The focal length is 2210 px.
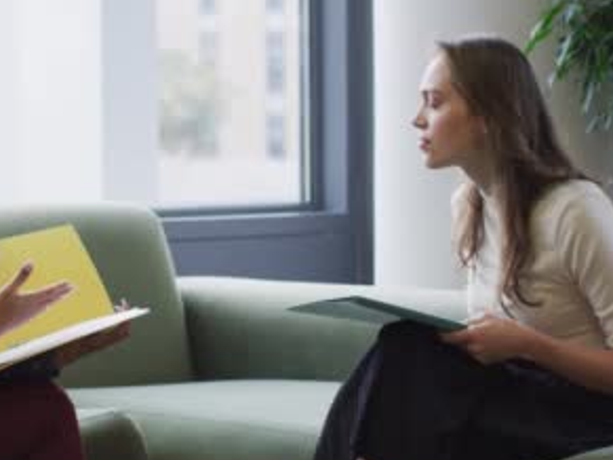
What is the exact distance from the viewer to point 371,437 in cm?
338

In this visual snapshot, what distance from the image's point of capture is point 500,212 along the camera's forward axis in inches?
140

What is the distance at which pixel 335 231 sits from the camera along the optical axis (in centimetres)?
682

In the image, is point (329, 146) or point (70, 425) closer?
point (70, 425)

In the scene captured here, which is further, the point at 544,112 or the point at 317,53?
the point at 317,53

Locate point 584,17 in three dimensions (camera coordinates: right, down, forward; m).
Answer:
(0.72, -0.55, 5.80)

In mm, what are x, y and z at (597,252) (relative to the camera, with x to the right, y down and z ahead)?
(450, 34, 3459)

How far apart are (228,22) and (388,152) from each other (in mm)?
781

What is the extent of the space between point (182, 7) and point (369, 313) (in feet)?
11.0

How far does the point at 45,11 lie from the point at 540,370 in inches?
116

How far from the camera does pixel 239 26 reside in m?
6.76

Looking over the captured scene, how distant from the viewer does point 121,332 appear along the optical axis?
3.58 m

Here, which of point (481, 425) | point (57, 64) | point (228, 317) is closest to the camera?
point (481, 425)

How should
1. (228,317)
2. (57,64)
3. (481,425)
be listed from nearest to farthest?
(481,425) < (228,317) < (57,64)

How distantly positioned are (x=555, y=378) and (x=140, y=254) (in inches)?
51.3

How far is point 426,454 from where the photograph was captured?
336cm

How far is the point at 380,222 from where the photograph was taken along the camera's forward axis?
6331 mm

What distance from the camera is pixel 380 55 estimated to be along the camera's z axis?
247 inches

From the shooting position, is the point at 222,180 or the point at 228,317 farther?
the point at 222,180

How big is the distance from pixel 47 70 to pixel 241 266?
2.81 feet

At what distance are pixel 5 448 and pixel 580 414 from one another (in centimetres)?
90

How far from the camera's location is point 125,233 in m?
4.56

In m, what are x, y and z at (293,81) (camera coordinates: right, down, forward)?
(-0.04, -0.46, 6.88)
